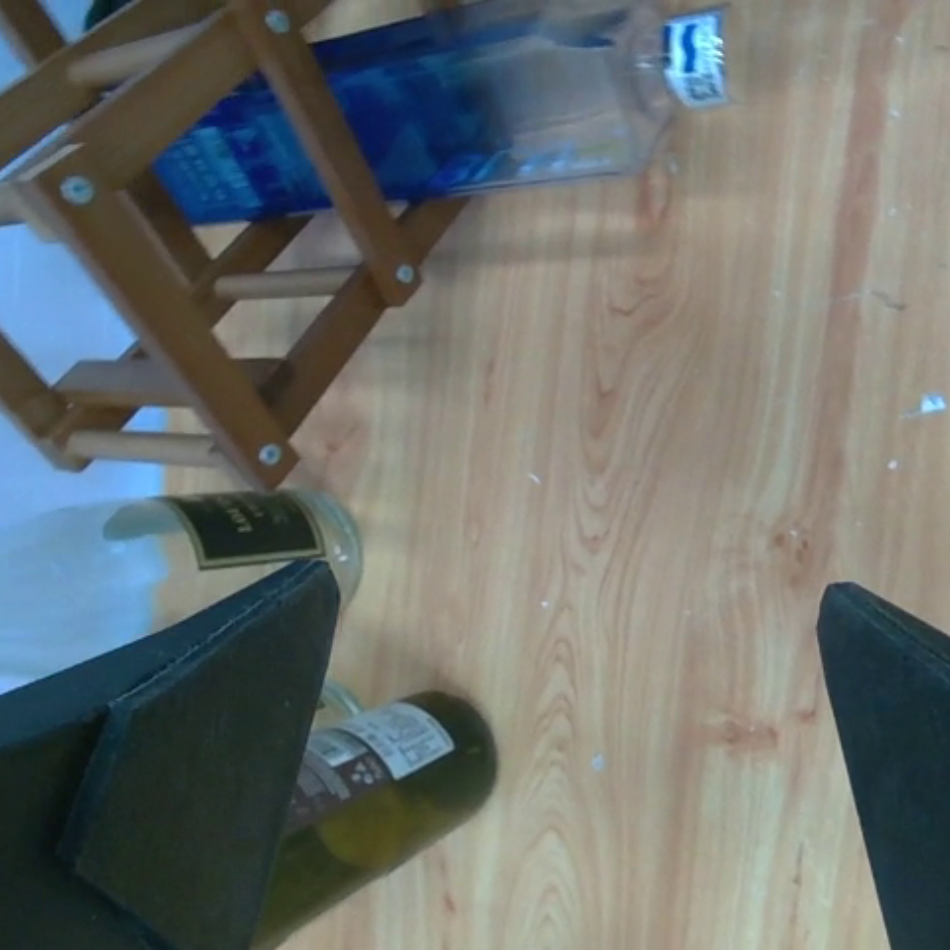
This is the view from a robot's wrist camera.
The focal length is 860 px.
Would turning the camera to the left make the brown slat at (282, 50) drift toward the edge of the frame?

No.

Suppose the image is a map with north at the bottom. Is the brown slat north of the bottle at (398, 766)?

No.

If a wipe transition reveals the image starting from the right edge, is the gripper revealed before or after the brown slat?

Before.

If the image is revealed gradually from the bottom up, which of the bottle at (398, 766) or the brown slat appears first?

The bottle.

